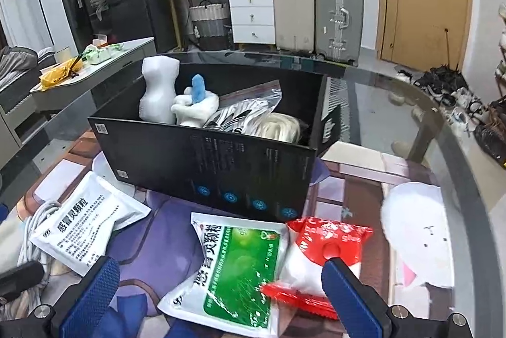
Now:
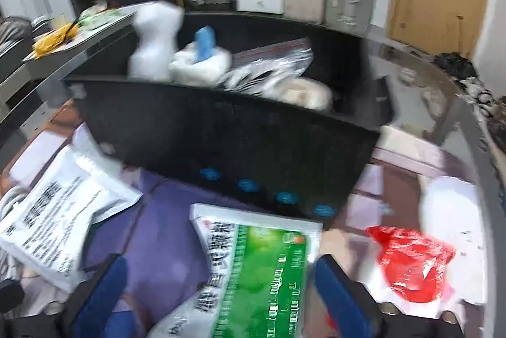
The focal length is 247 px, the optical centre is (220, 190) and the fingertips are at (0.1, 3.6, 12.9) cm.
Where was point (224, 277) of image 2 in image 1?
[213, 260]
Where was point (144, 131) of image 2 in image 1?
[151, 161]
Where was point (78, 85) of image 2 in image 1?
[101, 124]
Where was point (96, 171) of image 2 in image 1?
[115, 191]
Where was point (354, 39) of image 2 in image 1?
[317, 77]
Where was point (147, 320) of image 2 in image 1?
[157, 299]
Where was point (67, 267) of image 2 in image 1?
[94, 261]
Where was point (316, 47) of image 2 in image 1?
[286, 87]
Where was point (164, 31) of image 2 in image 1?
[165, 79]
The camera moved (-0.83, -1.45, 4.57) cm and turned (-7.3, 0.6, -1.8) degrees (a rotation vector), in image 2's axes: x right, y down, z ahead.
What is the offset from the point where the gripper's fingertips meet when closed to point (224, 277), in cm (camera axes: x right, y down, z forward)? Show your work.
Match in image 1: (213, 260)
Lens distortion: small
With the camera's turn undone = (213, 260) rotated by (7.3, -0.6, 1.8) degrees = (209, 227)
Disparity in y = 227 − 277 = -50 px
Pixels from centre = 227 − 190 = 37 px
Depth = (focal length × move down − pixels from centre × move ahead) ÷ disparity = (247 × (-1.45) − 37 × 4.57) ÷ (-50) = (-358.15 − 169.09) ÷ (-50) = -527.24 ÷ (-50) = 10.5 cm
Right of the camera = (x − centre x) × depth ÷ focal length = (224 − 220) × 10.5 ÷ 247 = 0.2 cm
Down from the camera = (y − centre y) × depth ÷ focal length = (277 − 190) × 10.5 ÷ 247 = 3.7 cm
Offset = (right, down, depth) − fingertips = (0.2, 3.7, 10.5) − (0.1, 3.6, 12.9) = (0.1, 0.1, -2.4) cm
Between the fingers? yes
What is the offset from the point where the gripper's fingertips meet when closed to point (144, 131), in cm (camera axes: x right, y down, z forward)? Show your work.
Match in image 1: (151, 161)
Lens distortion: small
With the camera's turn undone = (151, 161) rotated by (7.3, -0.6, 1.8) degrees = (148, 126)
Disparity in y = 126 − 131 = -5 px, too small to triangulate
Depth by eye ≈ 13.0 cm
Right of the camera ≈ -4.2 cm
Down from the camera ≈ -3.3 cm
Offset = (right, down, depth) − fingertips = (-4.2, -3.3, 13.0) − (0.1, 3.6, 12.9) = (-4.3, -6.9, 0.1) cm
Between the fingers? no
